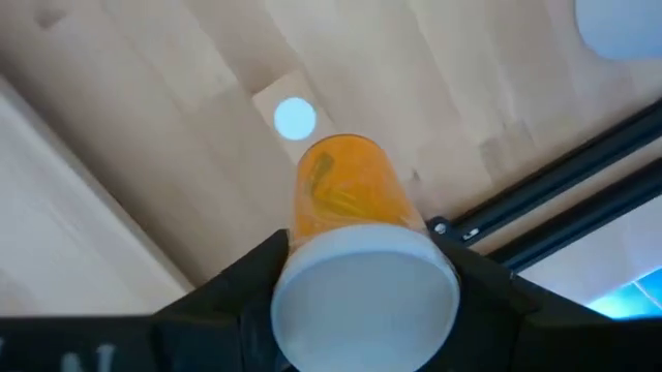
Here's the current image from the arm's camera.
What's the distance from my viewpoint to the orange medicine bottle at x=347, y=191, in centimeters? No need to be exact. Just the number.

9

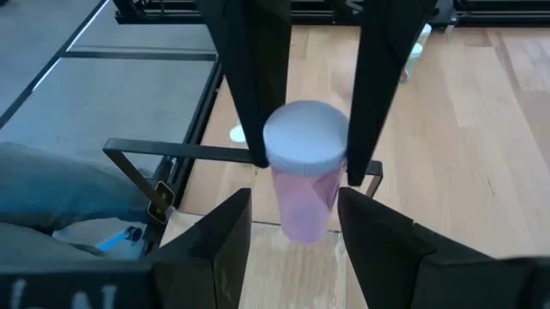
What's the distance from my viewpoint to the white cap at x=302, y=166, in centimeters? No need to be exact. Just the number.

8

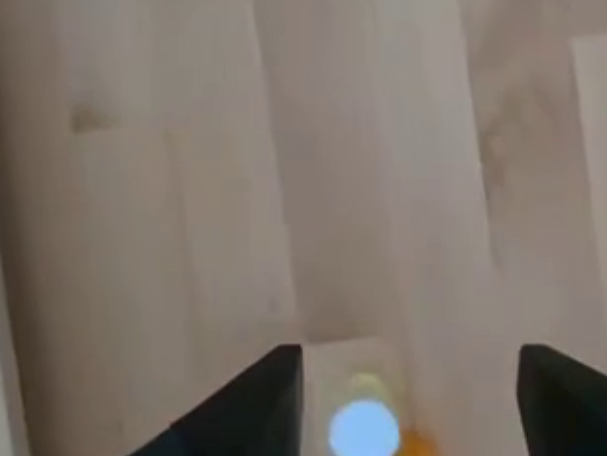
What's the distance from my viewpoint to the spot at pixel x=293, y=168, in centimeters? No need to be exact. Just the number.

30

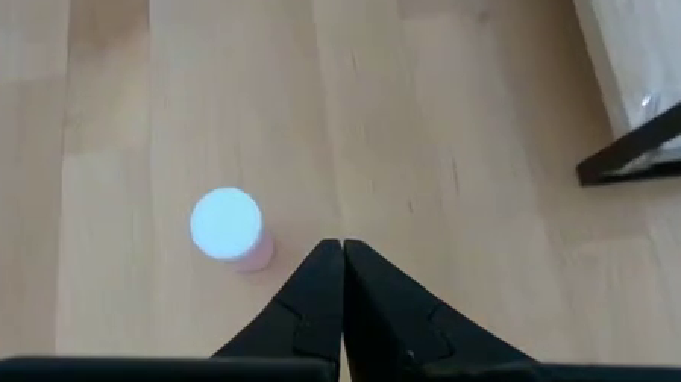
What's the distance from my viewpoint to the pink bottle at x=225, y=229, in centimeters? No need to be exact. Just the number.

17

